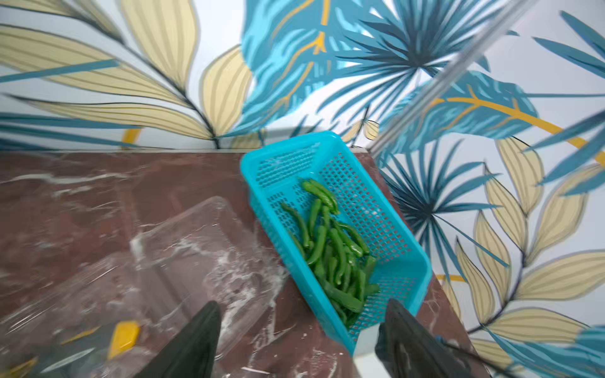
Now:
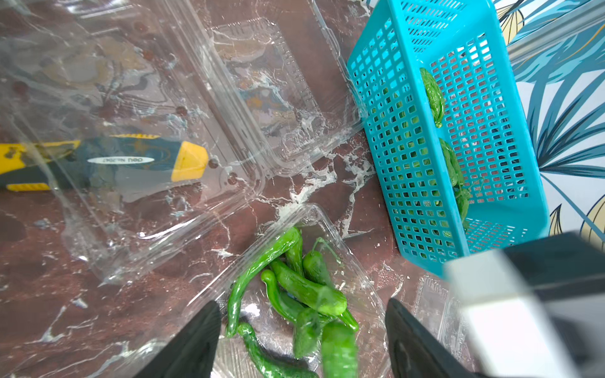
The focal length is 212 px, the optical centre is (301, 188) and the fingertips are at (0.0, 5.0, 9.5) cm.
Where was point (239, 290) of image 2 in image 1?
out of view
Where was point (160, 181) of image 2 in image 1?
[99, 364]
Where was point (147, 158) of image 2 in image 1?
[89, 349]
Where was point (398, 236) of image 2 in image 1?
[319, 321]
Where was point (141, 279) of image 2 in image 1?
out of view
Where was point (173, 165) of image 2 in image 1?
[109, 347]
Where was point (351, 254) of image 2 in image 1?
[279, 356]
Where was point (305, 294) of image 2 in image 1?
out of view
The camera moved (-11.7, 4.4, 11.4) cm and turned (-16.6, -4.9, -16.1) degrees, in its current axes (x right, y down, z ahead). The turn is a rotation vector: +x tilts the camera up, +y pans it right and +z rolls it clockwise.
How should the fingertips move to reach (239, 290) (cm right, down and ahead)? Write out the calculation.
Same point in image 1: out of view, so can't triangulate
Depth ~ 19.1 cm
Right of the camera ~ -5.6 cm
Down from the camera ~ 8.6 cm
From the fingertips = (right, down, depth) - fingertips = (-5.6, 8.6, 19.1) - (0.0, 5.0, 9.5) = (-5.6, 3.6, 9.6) cm
Between the fingers? no
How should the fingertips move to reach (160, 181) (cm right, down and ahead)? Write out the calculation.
Same point in image 1: (99, 364)
Lens distortion: small, but non-square pixels can throw off triangulation
Depth ~ 16.5 cm
Right of the camera = (x - centre x) * depth / focal length = (160 - 301) * 16.5 / 212 = -11.0 cm
Down from the camera = (y - centre y) * depth / focal length = (181 - 188) * 16.5 / 212 = -0.5 cm
From the fingertips = (right, down, depth) - fingertips = (-11.0, -0.5, 16.5) - (0.0, 5.0, 9.5) = (-11.0, -5.5, 7.0) cm
Between the fingers? no
